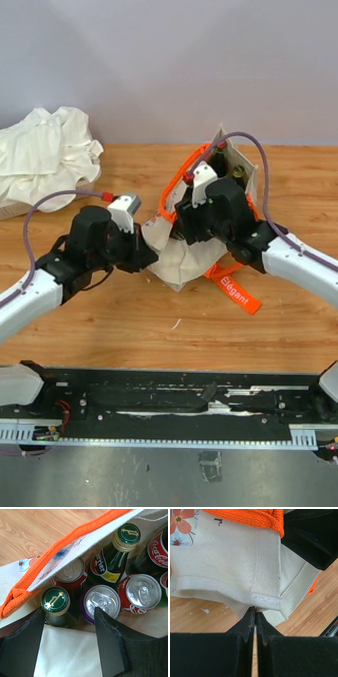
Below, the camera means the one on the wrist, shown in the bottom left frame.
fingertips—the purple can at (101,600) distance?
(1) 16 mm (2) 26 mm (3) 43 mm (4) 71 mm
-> (4) 71 mm
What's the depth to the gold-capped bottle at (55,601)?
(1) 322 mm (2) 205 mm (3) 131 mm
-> (3) 131 mm
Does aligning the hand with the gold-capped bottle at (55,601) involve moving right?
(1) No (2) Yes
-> (1) No
